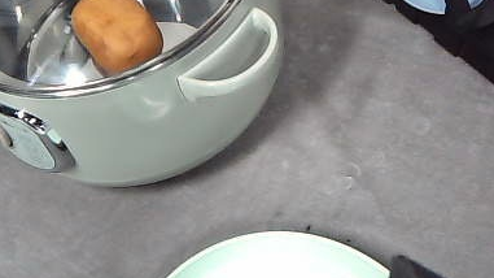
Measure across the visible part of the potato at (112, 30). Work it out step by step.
Actual size ≈ 5.3 cm
Opposite edges: (87, 47), (145, 9)
Size in pixels = √((145 - 87)² + (47 - 9)²) = 69 px
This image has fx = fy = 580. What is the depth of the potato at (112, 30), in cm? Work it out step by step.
Depth = focal length · actual size / size in pixels = 580 · 5.3 / 69 = 44.6 cm
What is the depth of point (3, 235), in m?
0.477
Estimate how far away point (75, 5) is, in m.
0.492
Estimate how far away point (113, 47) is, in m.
0.436
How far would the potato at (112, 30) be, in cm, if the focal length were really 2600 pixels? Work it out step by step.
Depth = focal length · actual size / size in pixels = 2600 · 5.3 / 69 = 199.7 cm
